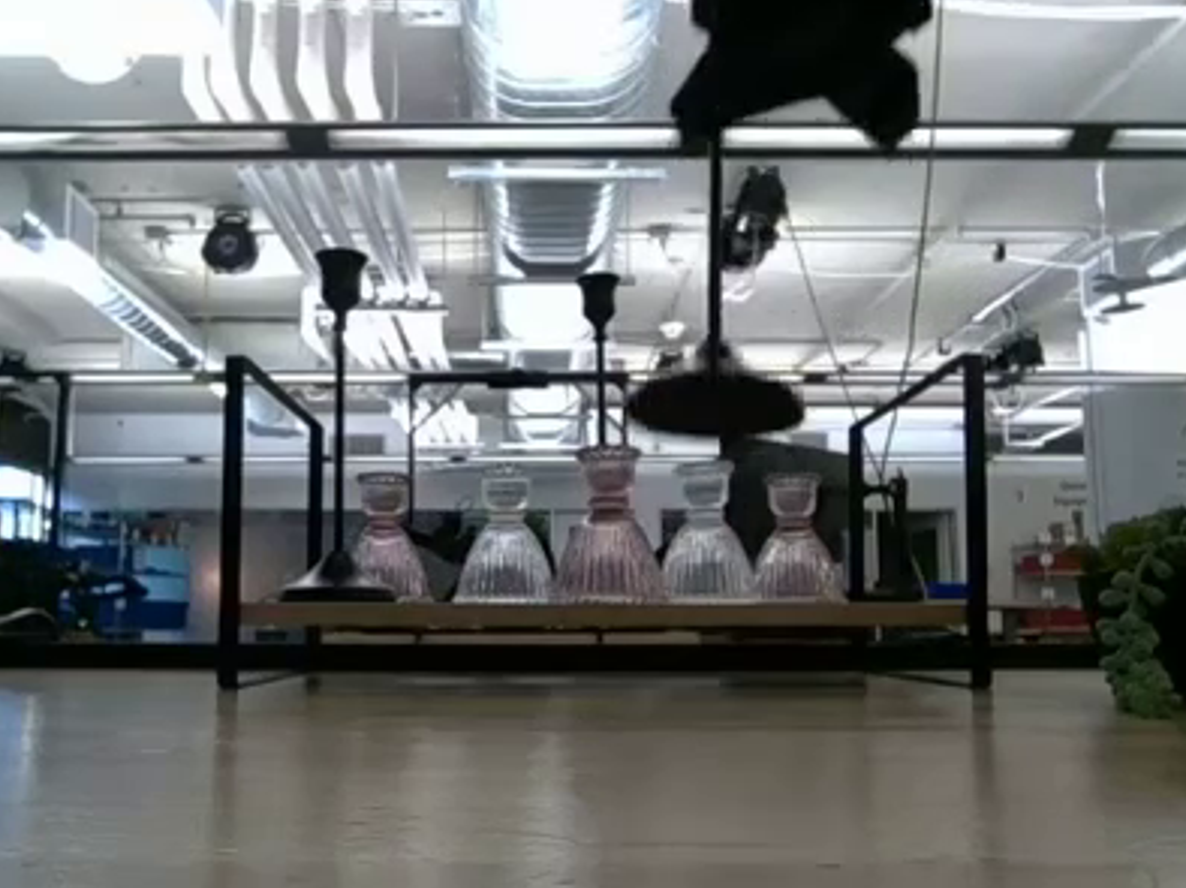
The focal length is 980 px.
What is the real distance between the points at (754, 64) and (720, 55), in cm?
1.7
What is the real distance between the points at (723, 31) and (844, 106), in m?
0.11
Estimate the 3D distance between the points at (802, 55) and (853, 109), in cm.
10.2
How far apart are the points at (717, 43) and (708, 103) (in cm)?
2.4
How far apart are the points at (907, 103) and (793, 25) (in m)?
0.09
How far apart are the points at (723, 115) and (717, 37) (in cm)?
3.0
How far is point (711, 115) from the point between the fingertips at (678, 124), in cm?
1.5
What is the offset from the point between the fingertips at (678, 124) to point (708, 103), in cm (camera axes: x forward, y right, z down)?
-1.4, 1.0, -0.3
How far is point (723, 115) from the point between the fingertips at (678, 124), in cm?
1.9
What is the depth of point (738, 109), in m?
0.41
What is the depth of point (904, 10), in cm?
39.5
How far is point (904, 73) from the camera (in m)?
0.44
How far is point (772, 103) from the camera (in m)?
0.41
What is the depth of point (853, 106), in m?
0.47
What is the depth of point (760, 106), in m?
0.41
